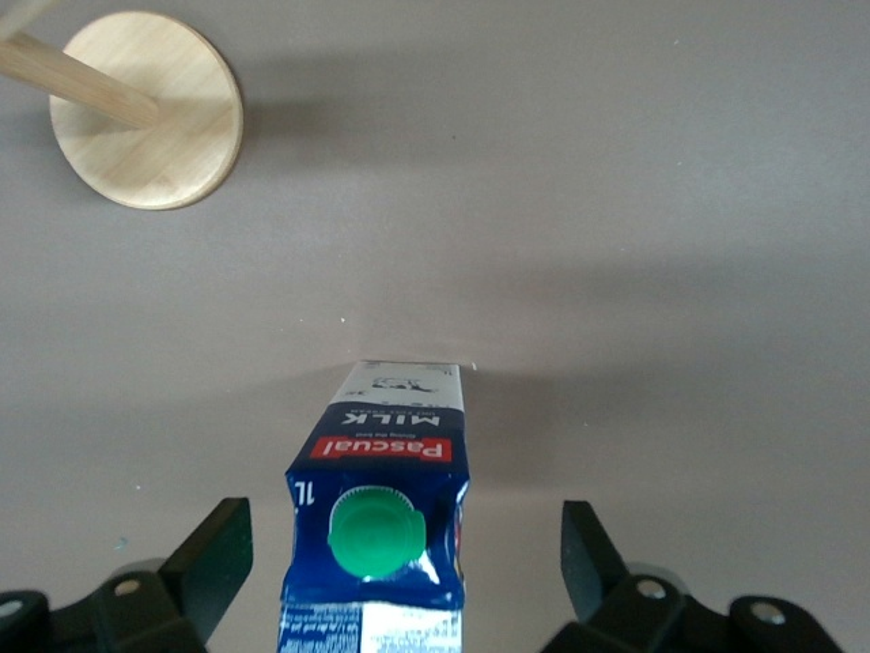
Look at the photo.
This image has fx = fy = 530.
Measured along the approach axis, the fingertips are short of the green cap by 2.8 cm.
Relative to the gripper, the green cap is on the left.
